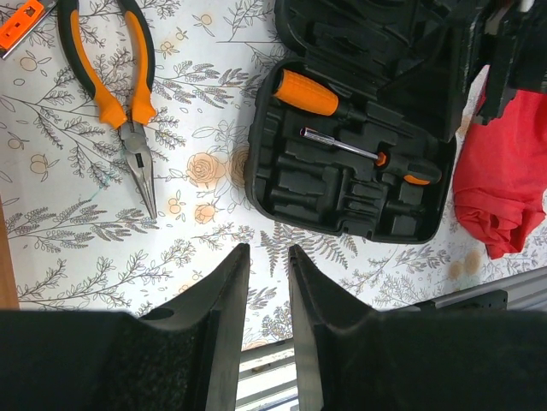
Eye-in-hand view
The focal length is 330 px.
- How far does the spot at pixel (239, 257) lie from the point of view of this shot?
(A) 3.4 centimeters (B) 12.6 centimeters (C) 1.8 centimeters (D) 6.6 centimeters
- (B) 12.6 centimeters
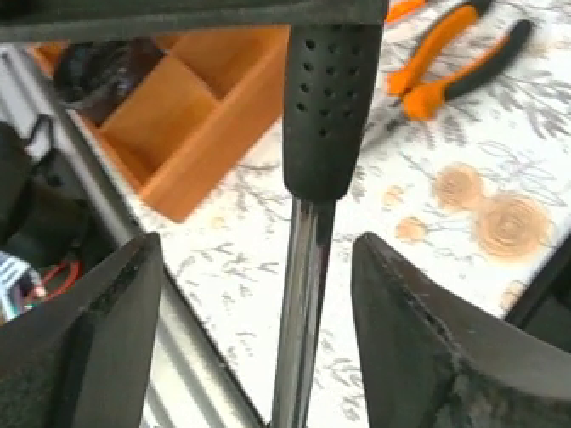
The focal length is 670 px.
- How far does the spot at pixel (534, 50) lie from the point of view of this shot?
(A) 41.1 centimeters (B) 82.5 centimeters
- (A) 41.1 centimeters
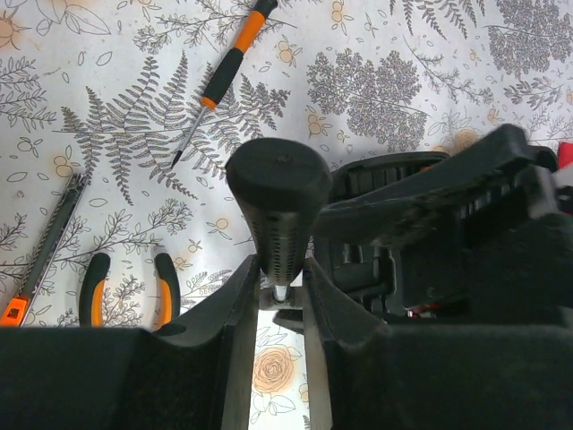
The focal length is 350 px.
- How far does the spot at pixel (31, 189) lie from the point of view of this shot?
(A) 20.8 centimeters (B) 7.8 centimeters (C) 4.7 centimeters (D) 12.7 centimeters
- (A) 20.8 centimeters
